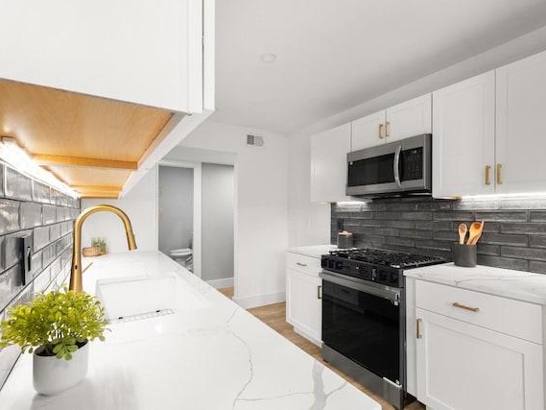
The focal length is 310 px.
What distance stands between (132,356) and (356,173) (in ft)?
7.76

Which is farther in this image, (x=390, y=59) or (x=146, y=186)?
(x=146, y=186)

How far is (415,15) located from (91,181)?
2.00m

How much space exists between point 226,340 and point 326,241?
2.88 metres

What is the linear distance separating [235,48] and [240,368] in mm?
2051

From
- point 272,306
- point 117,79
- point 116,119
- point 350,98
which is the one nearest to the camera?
point 117,79

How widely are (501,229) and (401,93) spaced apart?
1.40 m

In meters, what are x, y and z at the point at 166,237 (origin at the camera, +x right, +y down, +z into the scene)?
(-1.80, 0.55, 5.14)

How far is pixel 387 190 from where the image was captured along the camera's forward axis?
2.42 metres

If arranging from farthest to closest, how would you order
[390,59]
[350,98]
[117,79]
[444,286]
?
1. [350,98]
2. [390,59]
3. [444,286]
4. [117,79]

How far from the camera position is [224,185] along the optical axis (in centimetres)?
515

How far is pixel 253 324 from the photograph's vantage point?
3.14ft

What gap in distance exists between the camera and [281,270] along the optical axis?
4.33 metres

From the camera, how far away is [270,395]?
0.59 m

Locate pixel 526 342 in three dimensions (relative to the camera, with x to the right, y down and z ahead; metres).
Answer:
(1.21, 0.65, 1.47)

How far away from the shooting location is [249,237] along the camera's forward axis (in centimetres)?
407

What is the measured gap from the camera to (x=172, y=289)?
168 centimetres

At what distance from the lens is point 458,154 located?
6.66 ft

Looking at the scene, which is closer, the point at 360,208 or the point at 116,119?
the point at 116,119

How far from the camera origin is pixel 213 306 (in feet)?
3.67

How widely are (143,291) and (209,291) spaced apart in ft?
1.83

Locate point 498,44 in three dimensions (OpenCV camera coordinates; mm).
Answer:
(1529, -1087, 2089)

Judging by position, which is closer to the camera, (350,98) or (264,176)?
(350,98)
